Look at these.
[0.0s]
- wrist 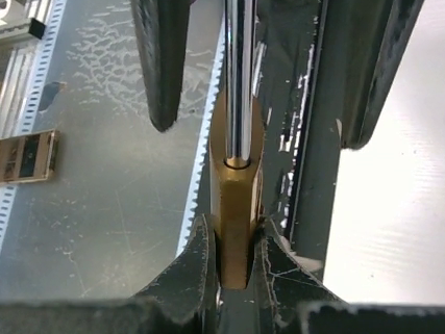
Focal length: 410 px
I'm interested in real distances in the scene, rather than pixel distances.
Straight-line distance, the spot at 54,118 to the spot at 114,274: 0.285 metres.
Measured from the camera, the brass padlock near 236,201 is 0.109 metres away.
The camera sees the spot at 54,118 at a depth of 0.650 metres.
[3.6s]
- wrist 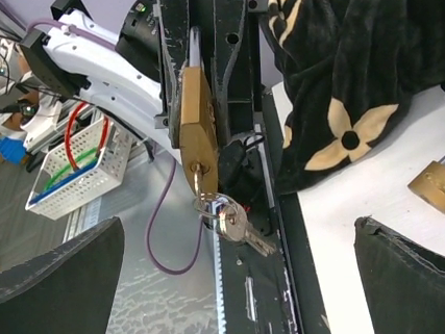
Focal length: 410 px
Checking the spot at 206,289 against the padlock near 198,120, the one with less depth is the padlock near 198,120.
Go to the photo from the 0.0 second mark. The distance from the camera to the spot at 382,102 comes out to 0.096 metres.
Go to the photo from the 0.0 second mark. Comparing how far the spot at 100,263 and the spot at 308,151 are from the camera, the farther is the spot at 100,263.
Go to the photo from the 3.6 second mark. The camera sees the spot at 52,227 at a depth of 2.845 metres.
